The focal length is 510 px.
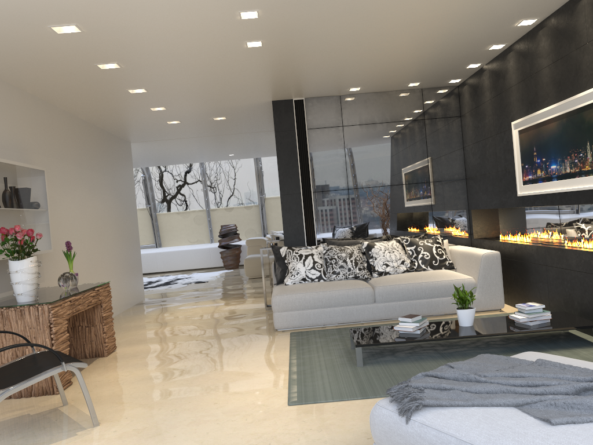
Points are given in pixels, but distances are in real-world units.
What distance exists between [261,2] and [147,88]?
8.39 ft

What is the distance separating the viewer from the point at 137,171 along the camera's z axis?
14.5 m

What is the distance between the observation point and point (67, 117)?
22.0 ft

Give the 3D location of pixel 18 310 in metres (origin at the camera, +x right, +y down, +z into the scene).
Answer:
(-2.24, 0.71, 4.14)

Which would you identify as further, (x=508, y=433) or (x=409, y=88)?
(x=409, y=88)

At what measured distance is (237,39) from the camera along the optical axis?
4618 millimetres

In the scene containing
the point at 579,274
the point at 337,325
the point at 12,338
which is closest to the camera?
the point at 12,338

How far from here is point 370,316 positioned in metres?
5.75

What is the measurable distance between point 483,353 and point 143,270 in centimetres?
1195

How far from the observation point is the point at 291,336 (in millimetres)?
5422

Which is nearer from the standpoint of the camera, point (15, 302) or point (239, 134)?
point (15, 302)

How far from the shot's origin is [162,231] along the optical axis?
15.0 m

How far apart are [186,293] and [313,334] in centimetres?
491

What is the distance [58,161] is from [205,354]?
10.3 feet

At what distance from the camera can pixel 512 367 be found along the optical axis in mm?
2376

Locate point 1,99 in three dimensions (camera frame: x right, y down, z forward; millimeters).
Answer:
(-2944, -1222, 5124)

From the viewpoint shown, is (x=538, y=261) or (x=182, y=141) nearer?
(x=538, y=261)

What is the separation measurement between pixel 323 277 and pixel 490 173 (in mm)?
2422

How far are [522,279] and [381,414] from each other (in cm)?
408

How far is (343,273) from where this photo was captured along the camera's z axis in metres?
6.23

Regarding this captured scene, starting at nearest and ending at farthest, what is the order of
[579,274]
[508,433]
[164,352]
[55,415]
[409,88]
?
1. [508,433]
2. [55,415]
3. [579,274]
4. [164,352]
5. [409,88]

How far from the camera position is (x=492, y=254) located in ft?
19.0

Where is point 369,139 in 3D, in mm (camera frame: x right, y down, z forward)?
(1018, -1147, 7138)
